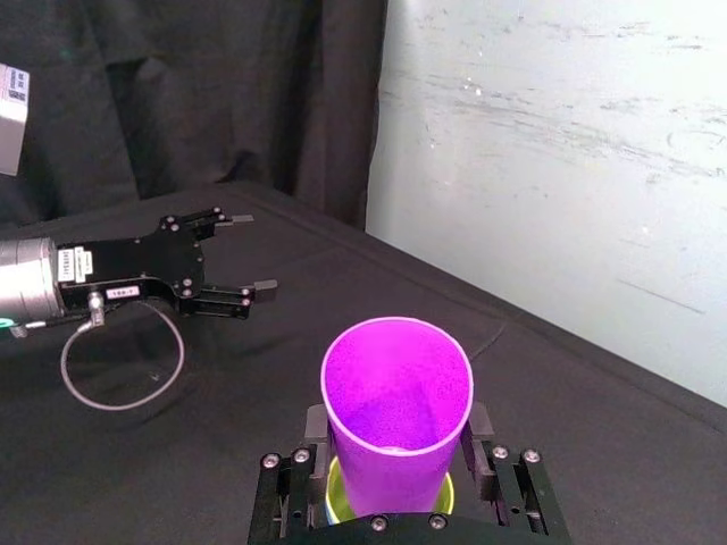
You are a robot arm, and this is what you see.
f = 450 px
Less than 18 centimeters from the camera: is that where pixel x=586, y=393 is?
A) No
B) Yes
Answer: A)
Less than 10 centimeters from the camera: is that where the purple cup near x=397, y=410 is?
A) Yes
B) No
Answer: B)
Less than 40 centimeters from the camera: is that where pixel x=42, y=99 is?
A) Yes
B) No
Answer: B)
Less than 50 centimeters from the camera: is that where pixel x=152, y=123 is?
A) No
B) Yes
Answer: A)
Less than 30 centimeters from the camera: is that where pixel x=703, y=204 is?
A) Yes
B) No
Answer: B)
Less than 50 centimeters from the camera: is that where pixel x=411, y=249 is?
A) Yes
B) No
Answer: B)
